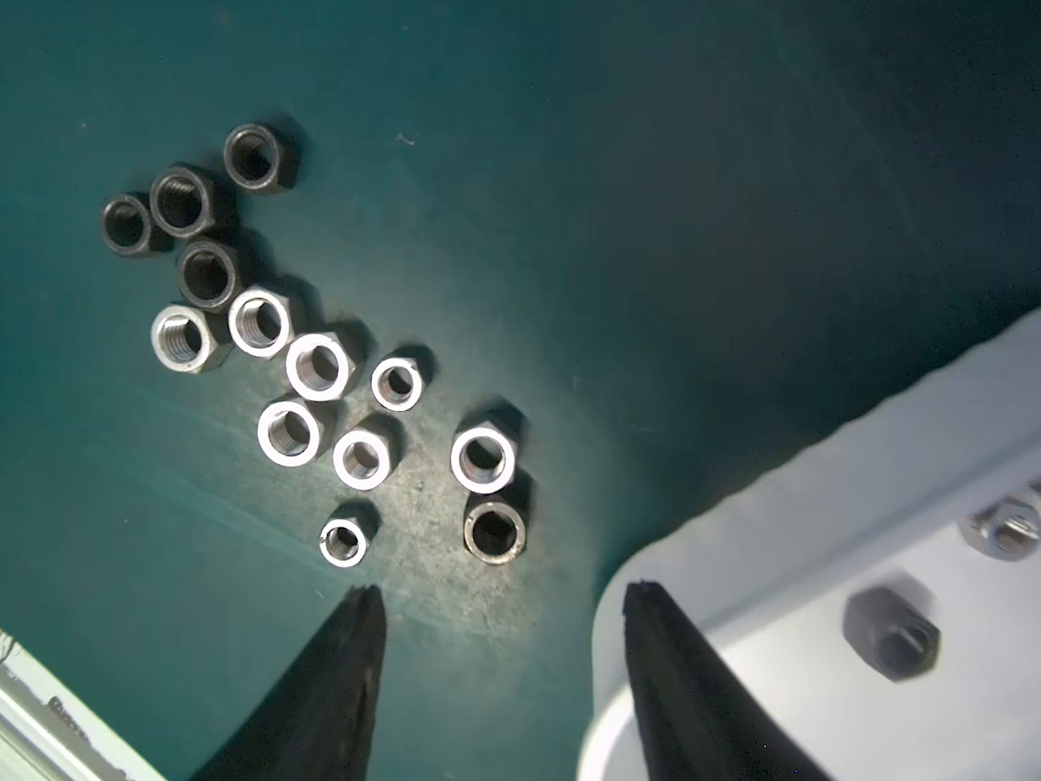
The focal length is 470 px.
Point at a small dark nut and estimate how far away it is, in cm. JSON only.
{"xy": [129, 232], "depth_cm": 17.2}
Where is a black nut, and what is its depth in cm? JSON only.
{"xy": [891, 633], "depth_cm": 17.0}
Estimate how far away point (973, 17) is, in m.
0.15
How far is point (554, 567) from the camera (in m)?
0.18
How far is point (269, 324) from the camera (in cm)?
17.8
